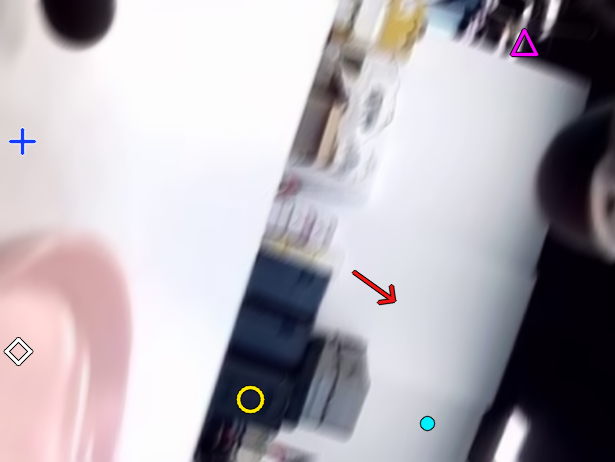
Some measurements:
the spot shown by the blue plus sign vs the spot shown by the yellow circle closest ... spot shown by the blue plus sign
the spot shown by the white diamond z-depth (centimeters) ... 15
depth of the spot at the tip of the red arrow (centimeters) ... 457
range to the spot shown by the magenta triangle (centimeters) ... 442
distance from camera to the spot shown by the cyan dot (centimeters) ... 463
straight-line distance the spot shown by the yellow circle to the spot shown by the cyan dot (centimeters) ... 103
